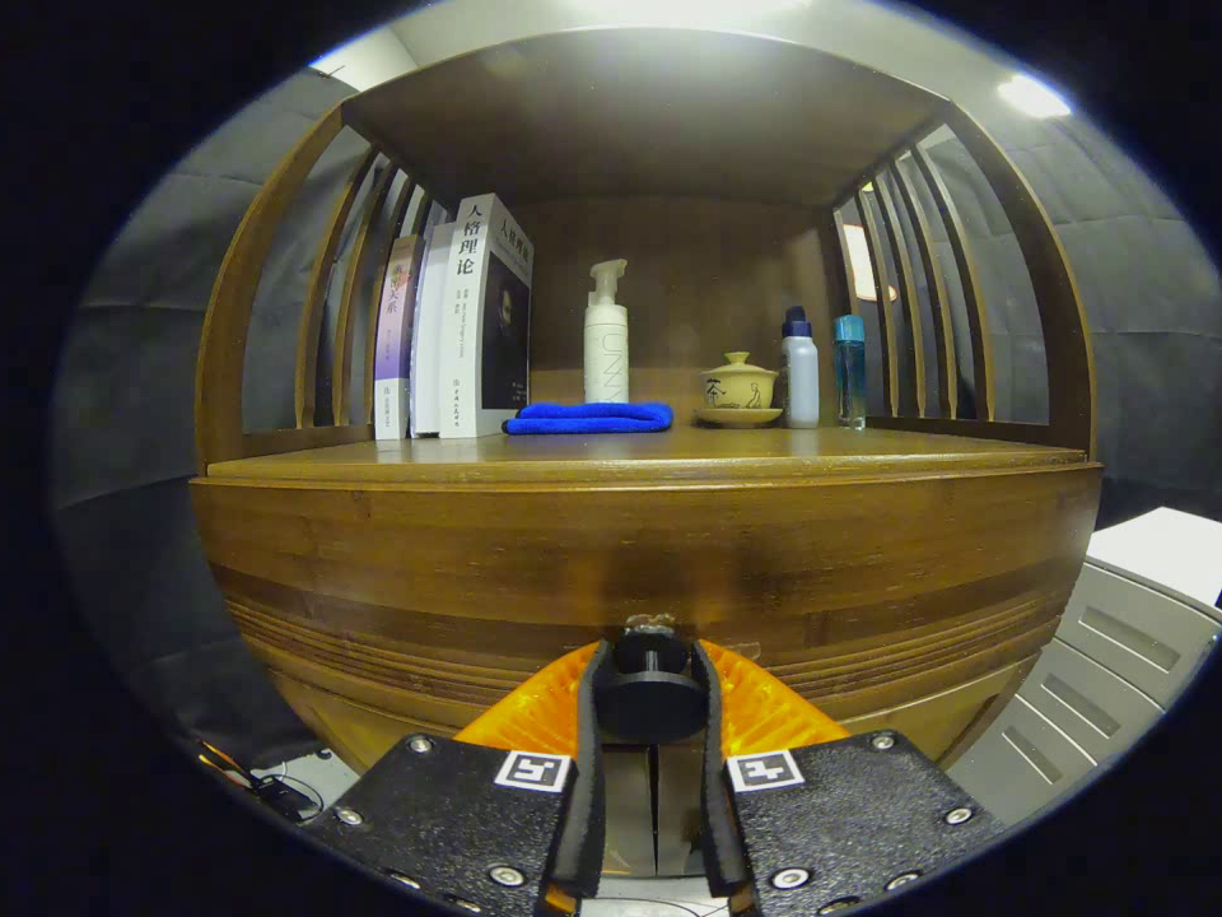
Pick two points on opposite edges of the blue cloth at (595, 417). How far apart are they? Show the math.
True size: about 14.2 cm
Edge pixels: (509, 419), (672, 417)
Apparent size = sqrt((672 - 509)^2 + (419 - 417)^2) = 163 px
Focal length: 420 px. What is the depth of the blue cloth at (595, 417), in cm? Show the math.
Distance = focal length * true size / apparent size = 420 * 14.2 / 163 = 36.6 cm
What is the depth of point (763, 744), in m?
0.074
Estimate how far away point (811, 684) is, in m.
0.151
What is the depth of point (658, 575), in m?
0.143
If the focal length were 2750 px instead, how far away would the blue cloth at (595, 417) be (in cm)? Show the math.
Distance = focal length * true size / apparent size = 2750 * 14.2 / 163 = 239.6 cm
